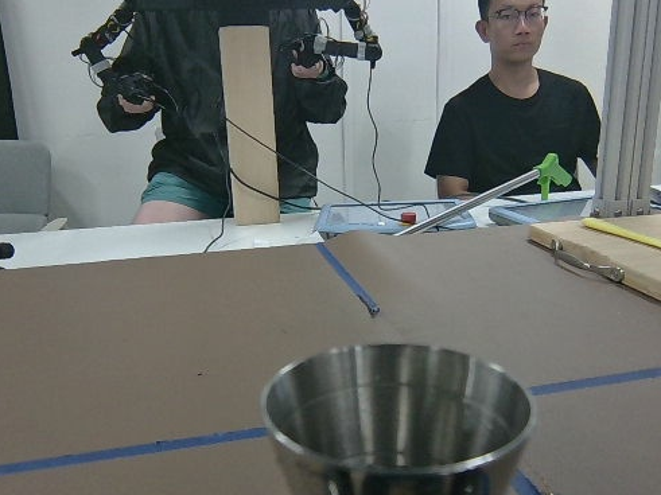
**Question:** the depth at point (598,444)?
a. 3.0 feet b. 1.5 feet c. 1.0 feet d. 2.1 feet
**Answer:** c

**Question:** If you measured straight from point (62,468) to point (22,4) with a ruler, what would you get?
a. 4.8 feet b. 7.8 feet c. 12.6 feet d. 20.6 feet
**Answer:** b

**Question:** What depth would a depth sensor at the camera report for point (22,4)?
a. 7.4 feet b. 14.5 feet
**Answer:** a

